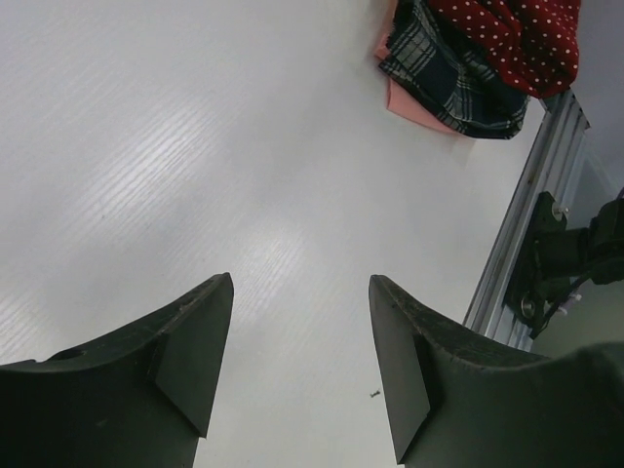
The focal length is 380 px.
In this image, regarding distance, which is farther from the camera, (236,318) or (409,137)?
(409,137)

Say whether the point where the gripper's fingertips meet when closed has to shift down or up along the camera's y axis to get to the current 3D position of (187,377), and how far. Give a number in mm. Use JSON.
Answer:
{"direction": "down", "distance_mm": 19}

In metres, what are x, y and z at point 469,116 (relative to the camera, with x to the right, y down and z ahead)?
(0.162, -0.129, 0.398)

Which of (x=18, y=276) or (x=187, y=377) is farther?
(x=18, y=276)

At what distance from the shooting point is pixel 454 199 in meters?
0.45

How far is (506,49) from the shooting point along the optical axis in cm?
36.9

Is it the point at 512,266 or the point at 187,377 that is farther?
the point at 512,266

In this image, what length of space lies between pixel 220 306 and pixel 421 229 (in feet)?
1.03

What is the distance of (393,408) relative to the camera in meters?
0.10

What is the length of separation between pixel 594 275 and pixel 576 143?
0.963ft

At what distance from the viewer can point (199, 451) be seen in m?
0.11

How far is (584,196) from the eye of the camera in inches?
24.90

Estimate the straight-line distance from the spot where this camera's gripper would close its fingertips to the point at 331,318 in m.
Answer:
0.19

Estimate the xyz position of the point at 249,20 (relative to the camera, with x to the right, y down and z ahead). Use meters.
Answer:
(-0.055, -0.185, 0.319)

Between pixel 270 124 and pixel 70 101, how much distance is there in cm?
14.3

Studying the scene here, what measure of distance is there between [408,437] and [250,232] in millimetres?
227

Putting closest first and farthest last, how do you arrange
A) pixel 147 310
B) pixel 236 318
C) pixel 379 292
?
pixel 379 292 → pixel 147 310 → pixel 236 318

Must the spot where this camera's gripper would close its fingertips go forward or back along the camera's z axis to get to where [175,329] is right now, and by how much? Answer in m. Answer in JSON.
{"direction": "back", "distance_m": 0.059}

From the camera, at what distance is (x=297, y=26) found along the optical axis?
13.69 inches

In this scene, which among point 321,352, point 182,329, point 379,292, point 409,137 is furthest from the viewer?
point 409,137

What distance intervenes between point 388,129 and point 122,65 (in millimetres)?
251

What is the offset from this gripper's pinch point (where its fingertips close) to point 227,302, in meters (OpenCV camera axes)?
(-0.027, 0.007, -0.008)

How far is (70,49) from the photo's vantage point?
0.24 metres

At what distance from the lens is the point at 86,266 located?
23.3cm

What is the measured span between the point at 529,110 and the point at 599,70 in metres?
0.14

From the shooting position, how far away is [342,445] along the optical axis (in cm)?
32.1

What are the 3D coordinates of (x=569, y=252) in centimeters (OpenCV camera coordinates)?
(31.7, 1.5, 46.9)
